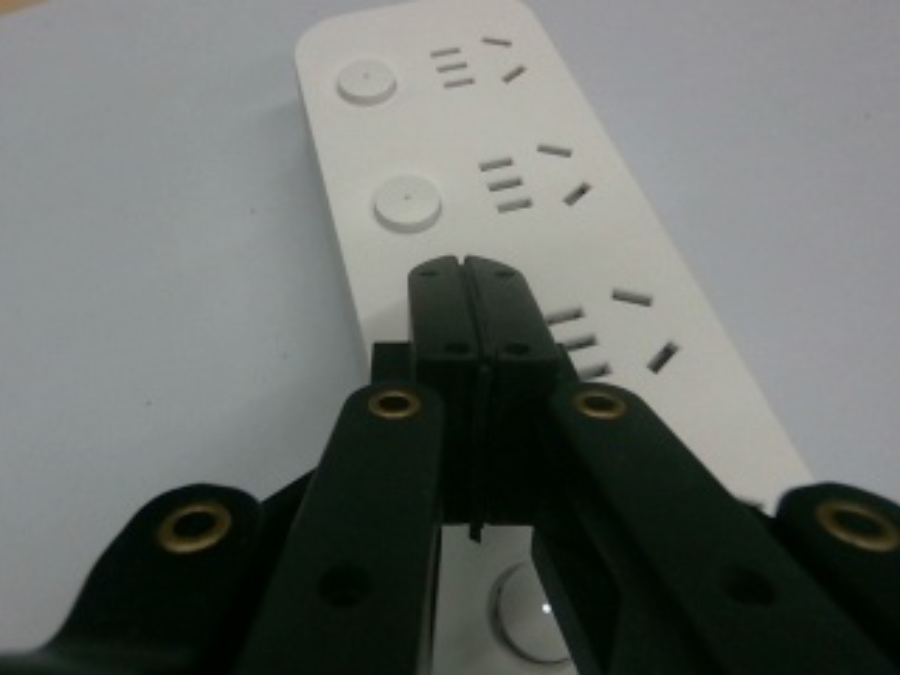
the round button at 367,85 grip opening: 1.4cm
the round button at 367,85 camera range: 15.0cm
